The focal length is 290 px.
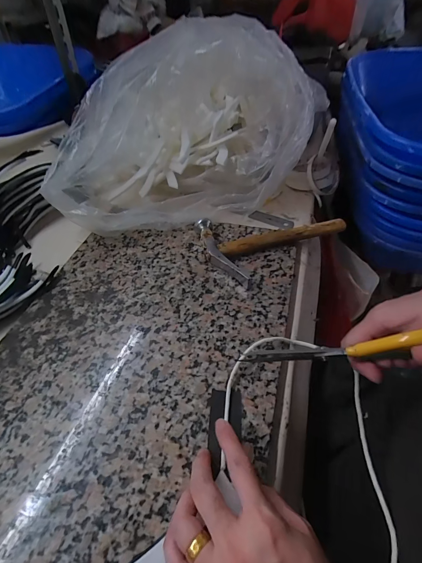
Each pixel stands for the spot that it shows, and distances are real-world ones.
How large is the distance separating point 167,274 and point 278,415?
0.24 metres

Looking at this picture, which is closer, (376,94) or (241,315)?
(241,315)

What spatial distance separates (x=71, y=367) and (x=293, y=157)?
1.474 ft

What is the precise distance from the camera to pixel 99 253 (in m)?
0.46

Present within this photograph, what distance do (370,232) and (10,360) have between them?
0.69 metres

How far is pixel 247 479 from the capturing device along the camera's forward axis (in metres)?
0.22

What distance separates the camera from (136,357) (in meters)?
0.34

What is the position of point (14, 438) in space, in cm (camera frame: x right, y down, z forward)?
(-20.0, 16.0, 29.2)

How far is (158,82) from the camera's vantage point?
16.85 inches

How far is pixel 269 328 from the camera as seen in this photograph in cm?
36.5

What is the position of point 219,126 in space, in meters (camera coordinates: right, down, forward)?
(0.015, -0.275, 0.510)

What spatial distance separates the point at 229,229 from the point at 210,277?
0.11 metres

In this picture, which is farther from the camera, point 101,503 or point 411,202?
point 411,202

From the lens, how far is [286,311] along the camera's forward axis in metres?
0.38

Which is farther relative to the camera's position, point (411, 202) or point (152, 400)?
point (411, 202)

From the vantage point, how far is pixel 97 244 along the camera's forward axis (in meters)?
0.48

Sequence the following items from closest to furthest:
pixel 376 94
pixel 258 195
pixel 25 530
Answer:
pixel 25 530
pixel 258 195
pixel 376 94

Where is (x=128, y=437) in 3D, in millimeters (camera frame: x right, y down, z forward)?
(-83, 157, 289)

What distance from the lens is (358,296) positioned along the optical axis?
2.046 ft

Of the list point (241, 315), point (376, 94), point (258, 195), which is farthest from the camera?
point (376, 94)

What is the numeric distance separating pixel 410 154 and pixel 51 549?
27.46 inches

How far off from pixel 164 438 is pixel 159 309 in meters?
0.16

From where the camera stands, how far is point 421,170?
49.9 centimetres
